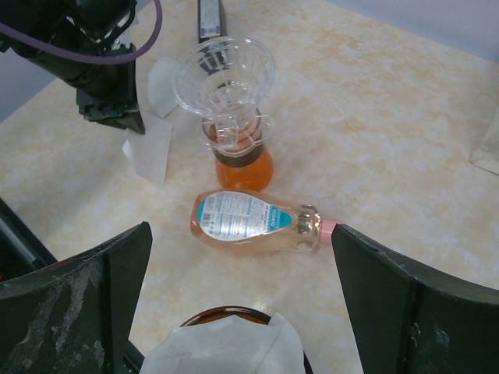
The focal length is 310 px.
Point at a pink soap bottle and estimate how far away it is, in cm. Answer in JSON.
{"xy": [238, 221], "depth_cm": 39.7}
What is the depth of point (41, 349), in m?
0.069
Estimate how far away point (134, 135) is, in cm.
47.0
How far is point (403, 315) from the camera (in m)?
0.084
